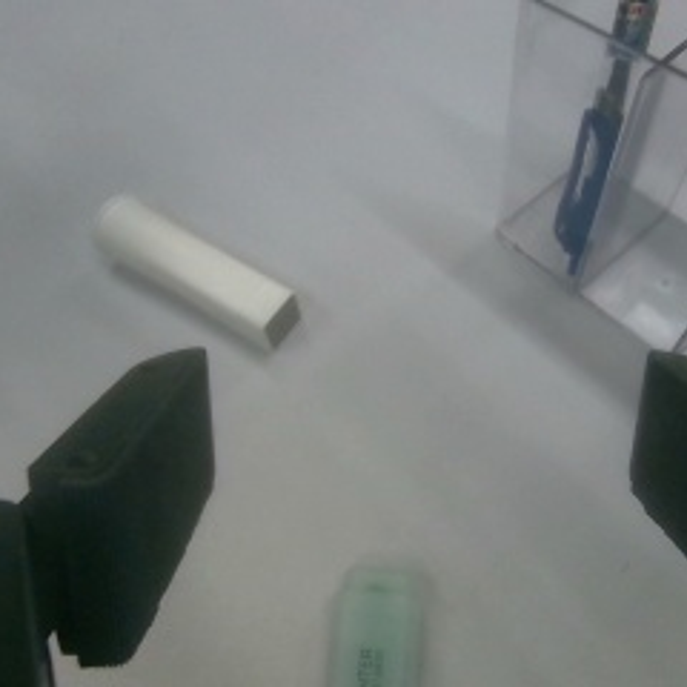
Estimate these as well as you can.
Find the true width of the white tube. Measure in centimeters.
2.3
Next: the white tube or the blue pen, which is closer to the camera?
blue pen
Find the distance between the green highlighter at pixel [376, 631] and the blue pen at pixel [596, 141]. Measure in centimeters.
15.0
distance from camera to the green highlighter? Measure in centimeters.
16.9
